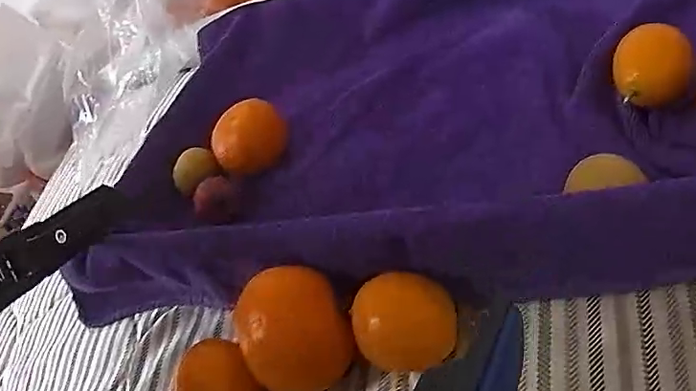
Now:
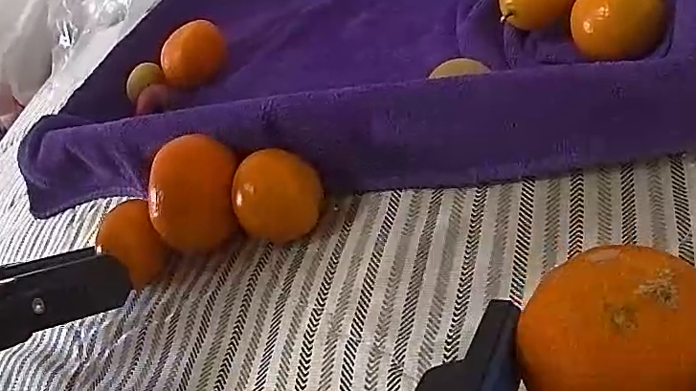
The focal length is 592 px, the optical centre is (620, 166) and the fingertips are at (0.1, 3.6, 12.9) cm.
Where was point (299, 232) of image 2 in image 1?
[436, 359]
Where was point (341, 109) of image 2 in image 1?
[474, 226]
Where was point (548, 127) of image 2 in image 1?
out of view
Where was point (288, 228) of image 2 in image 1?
[423, 357]
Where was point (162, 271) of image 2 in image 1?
out of view
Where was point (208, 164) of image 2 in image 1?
[314, 299]
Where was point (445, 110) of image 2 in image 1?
[606, 224]
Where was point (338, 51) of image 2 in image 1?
[423, 136]
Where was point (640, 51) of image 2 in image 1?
out of view
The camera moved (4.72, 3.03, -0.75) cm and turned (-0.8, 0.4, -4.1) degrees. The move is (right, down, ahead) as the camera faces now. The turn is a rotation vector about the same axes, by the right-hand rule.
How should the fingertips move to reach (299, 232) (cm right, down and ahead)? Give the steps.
Same point in image 1: (436, 359)
Lens distortion: too large to triangulate
Estimated depth ≈ 17.6 cm
Right of the camera ≈ -10.7 cm
Down from the camera ≈ 2.2 cm
From the fingertips = (right, down, depth) - fingertips = (-10.7, 2.2, 17.6) - (0.1, 3.6, 12.9) = (-10.8, -1.4, 4.7) cm
Between the fingers? no
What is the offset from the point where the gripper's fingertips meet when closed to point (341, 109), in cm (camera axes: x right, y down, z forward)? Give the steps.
Same point in image 1: (474, 226)
Lens distortion: too large to triangulate
Estimated depth ≈ 17.4 cm
Right of the camera ≈ -8.9 cm
Down from the camera ≈ -1.8 cm
From the fingertips = (right, down, depth) - fingertips = (-8.9, -1.8, 17.4) - (0.1, 3.6, 12.9) = (-9.0, -5.4, 4.5) cm
Between the fingers? no
